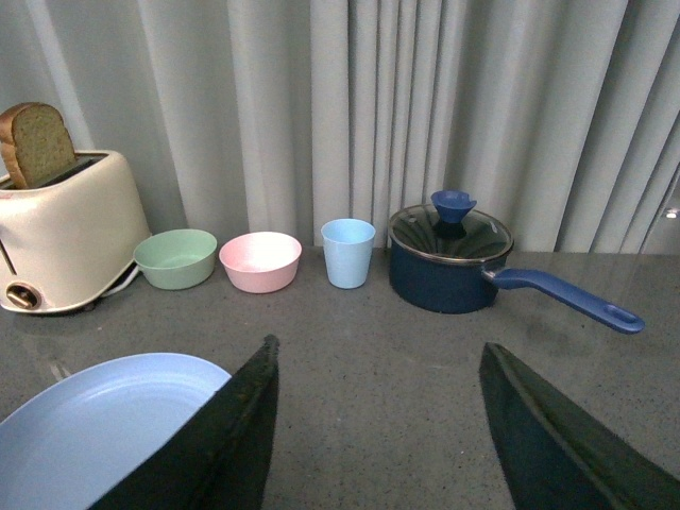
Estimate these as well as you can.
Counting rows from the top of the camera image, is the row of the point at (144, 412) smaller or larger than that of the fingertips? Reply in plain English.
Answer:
The row number is larger for the point at (144, 412).
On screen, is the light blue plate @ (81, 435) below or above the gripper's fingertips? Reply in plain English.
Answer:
In the image, the light blue plate @ (81, 435) is below the gripper's fingertips.
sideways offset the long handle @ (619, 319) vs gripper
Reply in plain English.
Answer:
The TCP must translate sideways to align with the long handle @ (619, 319), by 26.2 cm right.
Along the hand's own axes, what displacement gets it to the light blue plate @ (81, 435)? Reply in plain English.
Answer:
The fingertips will meet the light blue plate @ (81, 435) after a gripper-frame move of 24.1 cm left, 25.5 cm down and 17.0 cm forward.
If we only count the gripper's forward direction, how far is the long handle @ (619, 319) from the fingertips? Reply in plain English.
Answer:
The along-axis distance from the fingertips to the long handle @ (619, 319) works out to 24.8 cm.
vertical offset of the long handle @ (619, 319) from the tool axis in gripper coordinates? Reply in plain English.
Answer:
For the arm to point straight at the long handle @ (619, 319), its up/down shift in the end effector's frame is 18.3 cm down.
